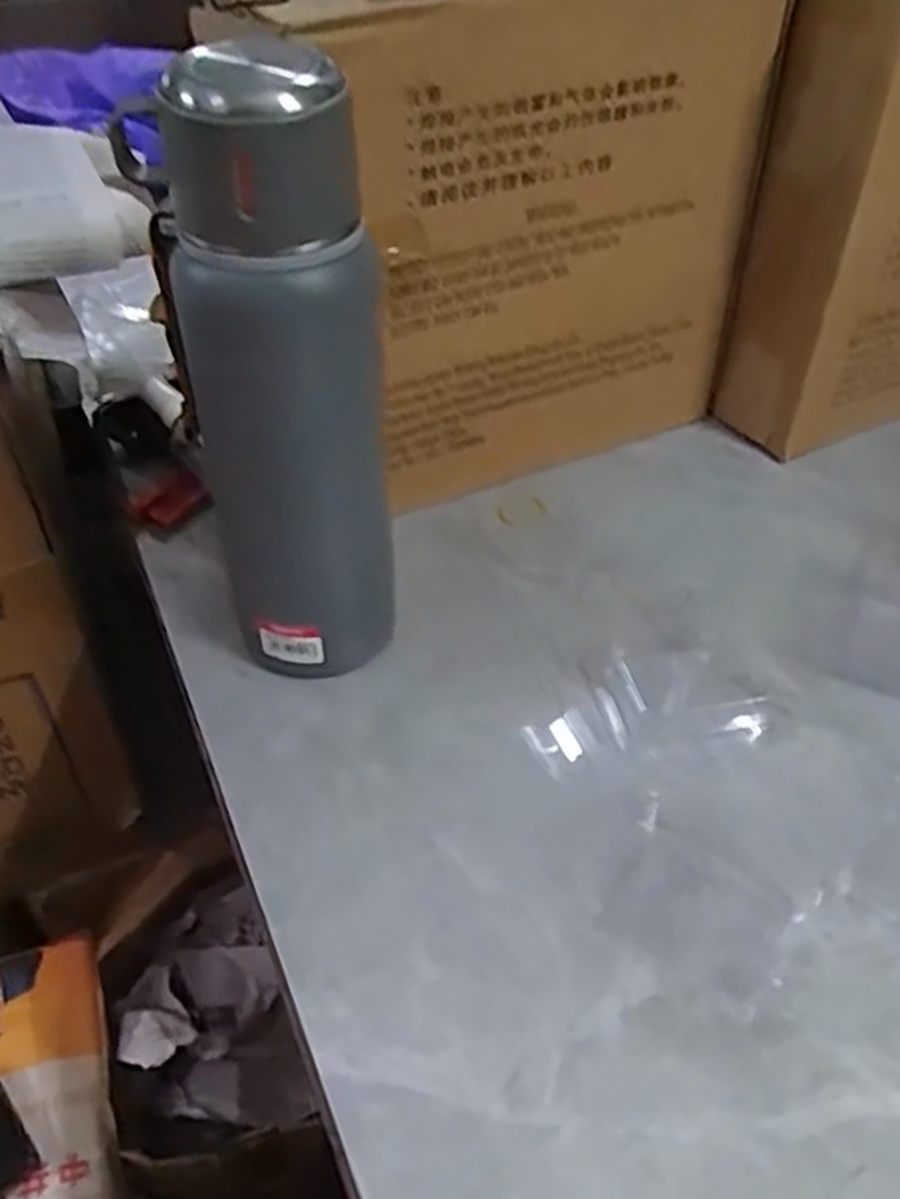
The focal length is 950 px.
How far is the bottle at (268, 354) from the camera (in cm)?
40.9
